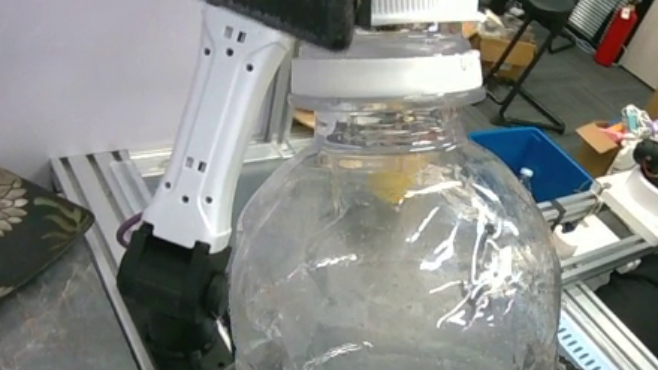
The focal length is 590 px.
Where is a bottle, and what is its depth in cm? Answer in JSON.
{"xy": [395, 271], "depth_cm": 8.4}
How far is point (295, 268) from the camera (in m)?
0.09
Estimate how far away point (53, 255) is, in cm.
59.9
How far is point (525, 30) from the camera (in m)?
3.00
